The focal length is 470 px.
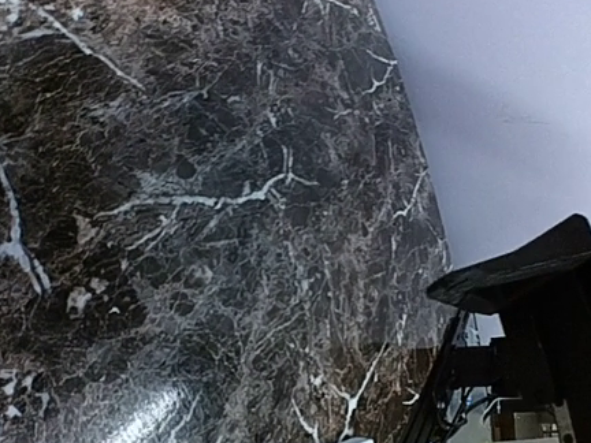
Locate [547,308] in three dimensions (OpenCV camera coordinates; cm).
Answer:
(12.0, 3.9, 19.8)

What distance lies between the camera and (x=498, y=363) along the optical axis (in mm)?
598

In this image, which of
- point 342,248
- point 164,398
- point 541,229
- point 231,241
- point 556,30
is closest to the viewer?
point 164,398

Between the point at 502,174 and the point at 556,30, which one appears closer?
the point at 556,30

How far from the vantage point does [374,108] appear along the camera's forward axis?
56.7 centimetres

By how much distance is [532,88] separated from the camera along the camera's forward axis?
2.168 feet

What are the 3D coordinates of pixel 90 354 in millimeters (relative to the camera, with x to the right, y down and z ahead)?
(-101, 65, 210)

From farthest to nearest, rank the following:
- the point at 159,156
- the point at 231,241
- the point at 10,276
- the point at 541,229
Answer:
the point at 541,229 > the point at 231,241 > the point at 159,156 > the point at 10,276

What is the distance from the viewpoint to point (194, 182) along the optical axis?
11.54 inches

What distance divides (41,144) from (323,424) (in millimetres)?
306

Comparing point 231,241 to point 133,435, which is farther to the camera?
point 231,241

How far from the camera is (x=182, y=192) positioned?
0.925ft

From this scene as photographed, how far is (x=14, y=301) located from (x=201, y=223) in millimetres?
133

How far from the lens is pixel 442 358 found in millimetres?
635

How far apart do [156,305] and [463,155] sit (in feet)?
2.092

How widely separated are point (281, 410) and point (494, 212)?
1.908 feet

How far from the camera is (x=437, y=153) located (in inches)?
30.43

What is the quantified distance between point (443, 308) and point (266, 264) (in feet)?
1.446

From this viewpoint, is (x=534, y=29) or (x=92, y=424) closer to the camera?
(x=92, y=424)

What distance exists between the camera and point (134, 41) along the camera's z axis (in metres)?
0.265

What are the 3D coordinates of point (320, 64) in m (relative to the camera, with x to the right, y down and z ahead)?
(0.027, -0.162, 0.469)

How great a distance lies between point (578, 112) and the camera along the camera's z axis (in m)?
0.638

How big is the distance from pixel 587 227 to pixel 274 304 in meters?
0.225
